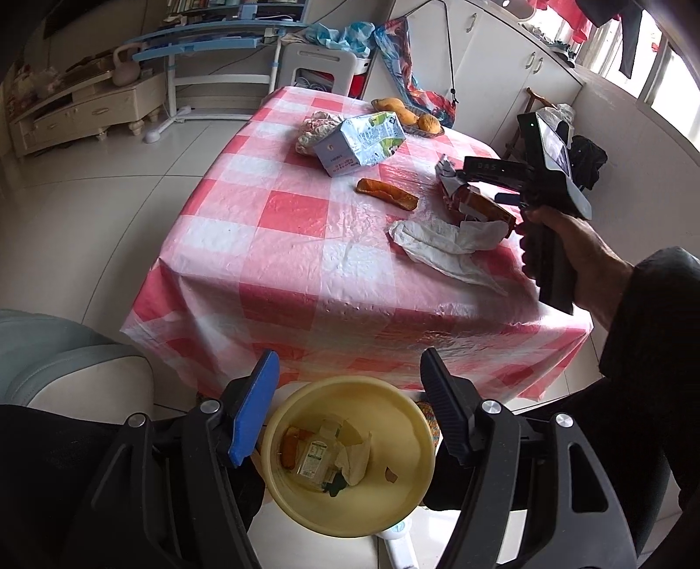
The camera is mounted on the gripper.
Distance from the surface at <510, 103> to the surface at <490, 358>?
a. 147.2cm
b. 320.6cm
a.
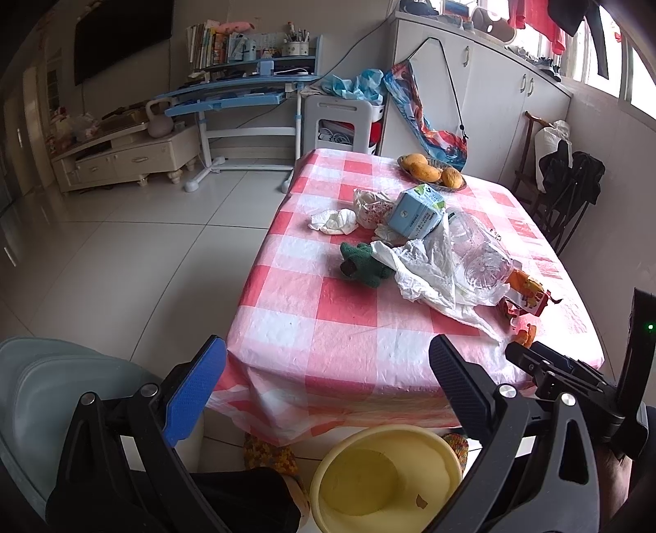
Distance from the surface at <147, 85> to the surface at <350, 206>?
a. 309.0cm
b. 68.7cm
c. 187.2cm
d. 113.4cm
c.
